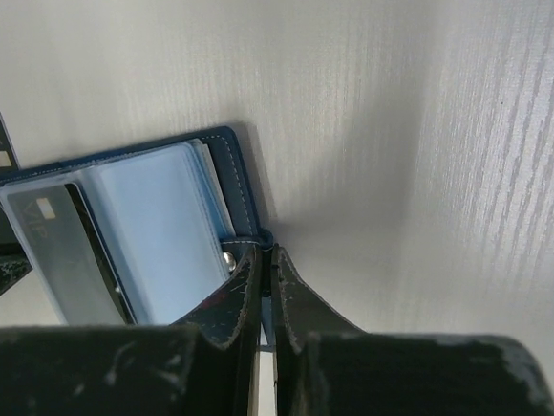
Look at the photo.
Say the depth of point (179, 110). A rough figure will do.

Relative to the camera, point (179, 110) sits at a depth of 15cm.

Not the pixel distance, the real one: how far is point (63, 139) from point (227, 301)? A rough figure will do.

The direct distance between point (63, 139) and point (227, 301) works out to 14cm.

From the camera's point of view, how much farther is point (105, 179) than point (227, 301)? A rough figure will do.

Point (105, 179) is farther from the camera than point (227, 301) by 8cm.

